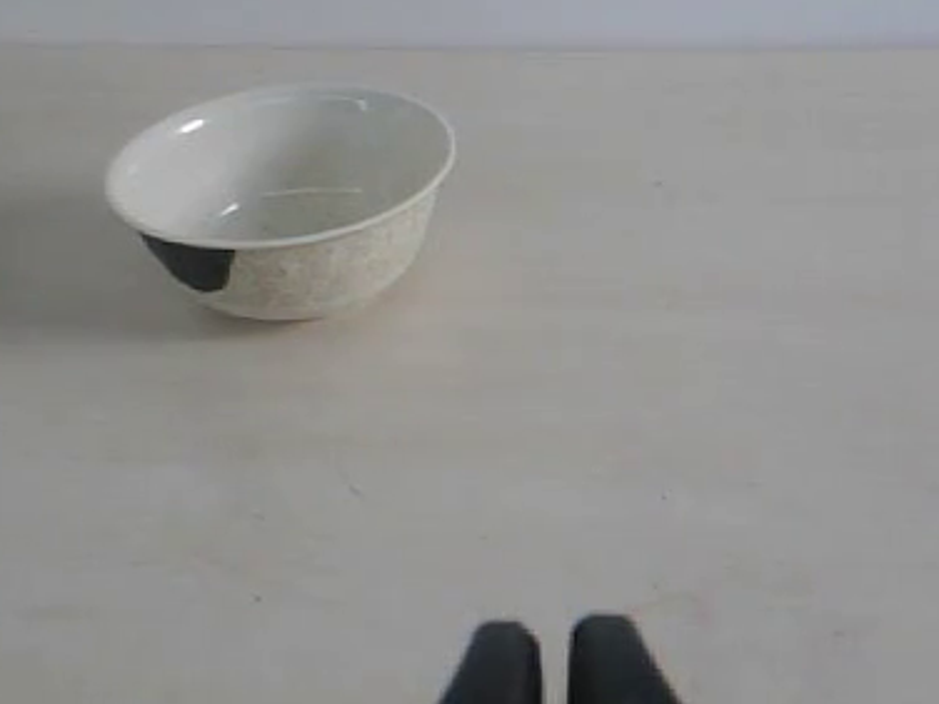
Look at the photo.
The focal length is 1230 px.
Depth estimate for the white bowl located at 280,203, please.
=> 50.2 centimetres
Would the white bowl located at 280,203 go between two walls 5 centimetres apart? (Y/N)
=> N
